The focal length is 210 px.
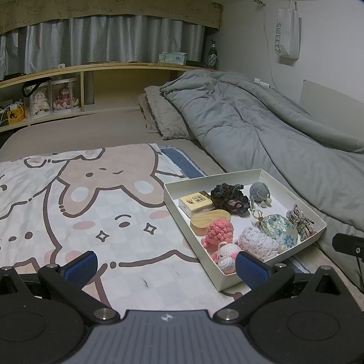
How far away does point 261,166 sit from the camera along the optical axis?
62.0 centimetres

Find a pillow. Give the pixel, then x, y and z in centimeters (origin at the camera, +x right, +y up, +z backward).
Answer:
[164, 118], at (-8.0, 29.8, -94.1)

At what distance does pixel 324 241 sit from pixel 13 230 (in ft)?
2.365

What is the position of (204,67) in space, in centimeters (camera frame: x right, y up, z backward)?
(17.0, 80.4, -130.5)

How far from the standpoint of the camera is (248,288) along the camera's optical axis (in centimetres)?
31.4

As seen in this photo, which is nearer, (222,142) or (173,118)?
(222,142)

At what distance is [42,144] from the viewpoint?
2.432 feet

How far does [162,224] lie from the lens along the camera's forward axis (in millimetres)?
442

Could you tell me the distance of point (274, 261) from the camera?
339 millimetres

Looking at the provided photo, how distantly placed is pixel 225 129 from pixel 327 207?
470 millimetres

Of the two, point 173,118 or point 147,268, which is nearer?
point 147,268

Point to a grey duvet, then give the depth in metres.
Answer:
[264, 134], 0.689 metres

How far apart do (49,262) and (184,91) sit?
86.7 centimetres

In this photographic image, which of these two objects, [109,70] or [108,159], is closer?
[108,159]

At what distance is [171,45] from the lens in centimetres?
132.7

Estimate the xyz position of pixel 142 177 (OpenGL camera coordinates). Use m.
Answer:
(-0.112, 0.013, -0.585)

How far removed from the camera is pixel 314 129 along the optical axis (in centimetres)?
71.5

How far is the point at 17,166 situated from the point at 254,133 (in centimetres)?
83.8

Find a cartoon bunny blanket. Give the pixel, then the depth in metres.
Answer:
(54,201), 0.441 metres

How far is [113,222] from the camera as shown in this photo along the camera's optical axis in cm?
42.2

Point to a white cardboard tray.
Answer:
(283, 197)
